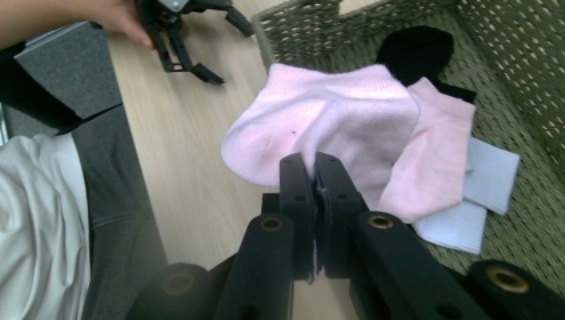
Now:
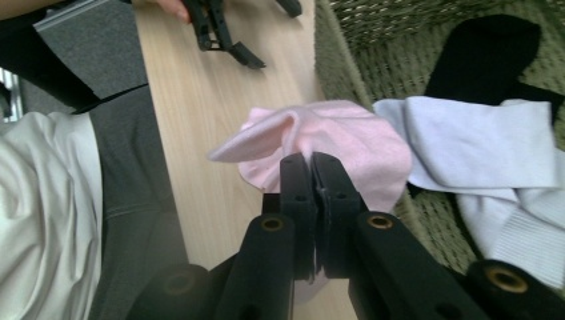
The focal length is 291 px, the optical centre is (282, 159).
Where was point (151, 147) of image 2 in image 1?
[131, 160]
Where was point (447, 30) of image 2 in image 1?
[379, 40]
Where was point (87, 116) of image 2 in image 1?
[69, 136]
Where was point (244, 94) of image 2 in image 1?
[208, 107]
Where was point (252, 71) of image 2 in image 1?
[214, 87]
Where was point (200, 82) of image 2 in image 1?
[169, 99]
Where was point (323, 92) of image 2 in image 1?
hidden
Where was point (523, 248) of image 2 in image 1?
[448, 223]
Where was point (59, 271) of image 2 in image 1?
[51, 278]
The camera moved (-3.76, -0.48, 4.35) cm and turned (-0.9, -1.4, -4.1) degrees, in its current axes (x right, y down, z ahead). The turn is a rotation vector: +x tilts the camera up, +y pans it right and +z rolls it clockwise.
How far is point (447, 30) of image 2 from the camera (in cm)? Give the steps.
In image 1: (379, 40)
Lens distortion: small
With the camera's turn undone = (379, 40) rotated by (0.9, 1.4, 4.1) degrees = (396, 41)
Parallax in x = 396 − 447 = -51 px
Pixels from centre = 396 − 282 = 114 px
Depth = (focal length × move right − pixels from centre × move ahead) ÷ parallax = (291 × (-3.76) − 114 × 4.35) ÷ (-51) = (-1094.16 − 495.9) ÷ (-51) = -1590.06 ÷ (-51) = 31.2 cm
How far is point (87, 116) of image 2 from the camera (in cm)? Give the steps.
In image 1: (69, 136)
Lens distortion: small
With the camera's turn undone = (69, 136) rotated by (0.9, 1.4, 4.1) degrees = (82, 117)
Parallax in x = 82 − 87 = -5 px, too small to triangulate
Depth ≈ 43.4 cm
